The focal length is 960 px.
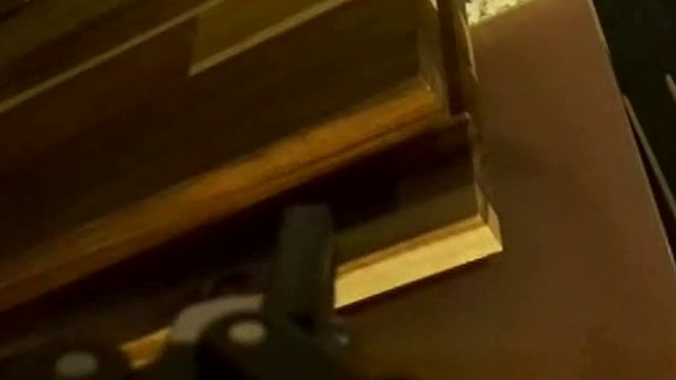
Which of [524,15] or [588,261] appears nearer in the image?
[588,261]

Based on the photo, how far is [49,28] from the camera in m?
0.539

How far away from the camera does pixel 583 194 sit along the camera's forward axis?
1.504 feet

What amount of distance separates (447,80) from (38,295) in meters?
0.192

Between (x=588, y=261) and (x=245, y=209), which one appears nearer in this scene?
(x=245, y=209)

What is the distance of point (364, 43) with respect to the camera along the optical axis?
37.7cm

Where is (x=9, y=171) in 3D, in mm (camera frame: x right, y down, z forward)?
(-150, -9, 458)

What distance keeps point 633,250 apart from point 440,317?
9.6cm

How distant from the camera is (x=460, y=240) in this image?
15.29 inches

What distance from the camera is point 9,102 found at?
1.654 ft

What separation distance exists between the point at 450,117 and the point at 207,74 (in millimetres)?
117

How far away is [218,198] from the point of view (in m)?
0.378

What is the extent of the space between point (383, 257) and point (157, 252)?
0.304 ft

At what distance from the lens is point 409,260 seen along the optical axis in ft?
1.299

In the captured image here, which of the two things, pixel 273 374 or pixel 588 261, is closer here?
pixel 273 374

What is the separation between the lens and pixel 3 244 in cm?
42.1

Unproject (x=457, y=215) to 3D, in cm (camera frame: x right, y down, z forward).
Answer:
(4.8, 1.0, 38.3)
